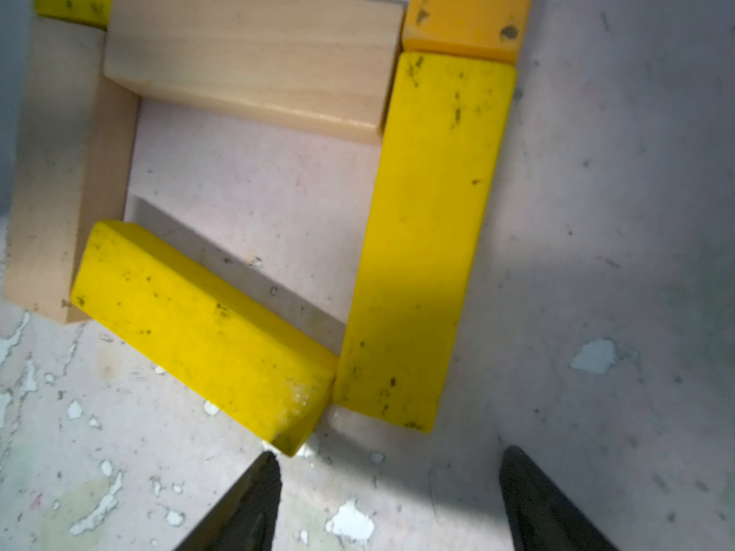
Per the end effector's camera, does it need to go up or down to point at the yellow side block at <425, 239>?
Answer:
Up
How far off is the yellow side block at <425, 239> from whoever took this picture? Round it.
Answer:
3 inches
Gripper needs to go left or right to reach the yellow side block at <425, 239>?
Answer:
Right
